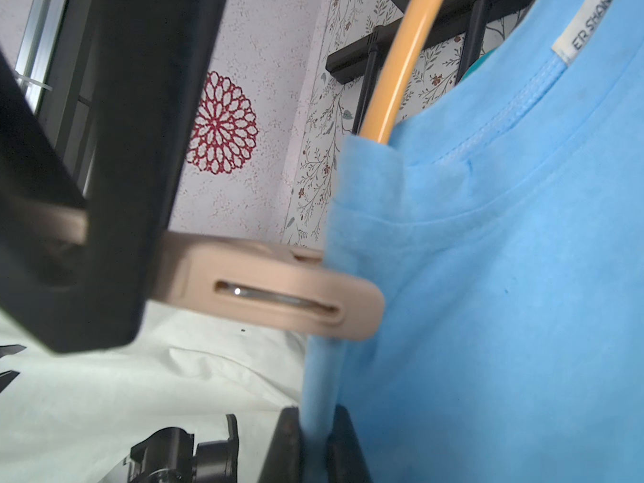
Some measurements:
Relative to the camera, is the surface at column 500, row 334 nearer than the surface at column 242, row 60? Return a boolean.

true

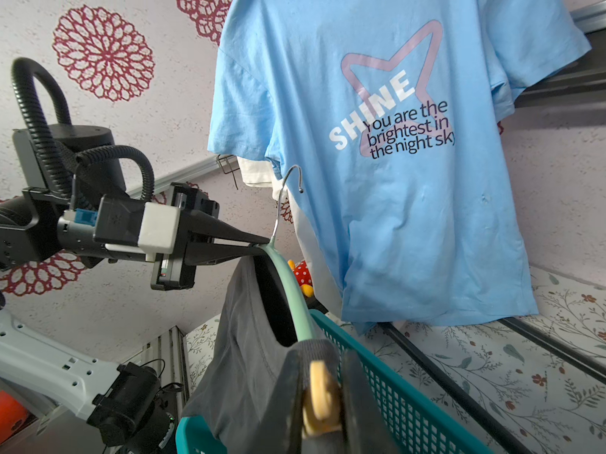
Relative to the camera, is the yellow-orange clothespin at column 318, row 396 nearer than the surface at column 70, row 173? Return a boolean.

true

